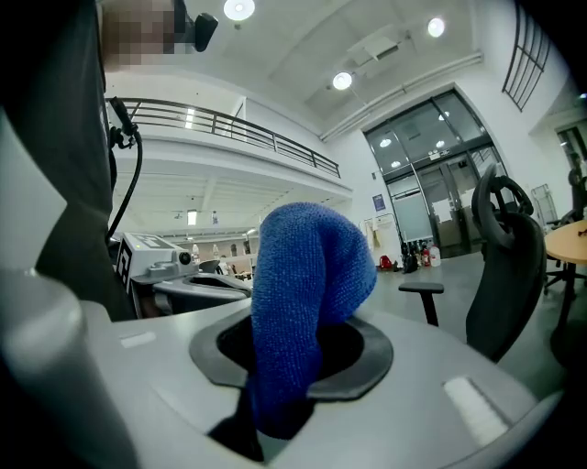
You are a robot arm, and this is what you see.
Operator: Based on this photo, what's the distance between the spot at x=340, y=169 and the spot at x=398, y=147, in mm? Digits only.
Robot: 1956
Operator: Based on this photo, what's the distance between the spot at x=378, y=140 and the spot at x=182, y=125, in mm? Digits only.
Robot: 5054
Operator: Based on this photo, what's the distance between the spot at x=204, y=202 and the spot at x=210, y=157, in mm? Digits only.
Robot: 1418
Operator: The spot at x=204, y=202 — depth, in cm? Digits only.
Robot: 259.3
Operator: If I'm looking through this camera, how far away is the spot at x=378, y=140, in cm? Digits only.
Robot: 356.3
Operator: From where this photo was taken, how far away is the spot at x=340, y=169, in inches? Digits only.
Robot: 171.0
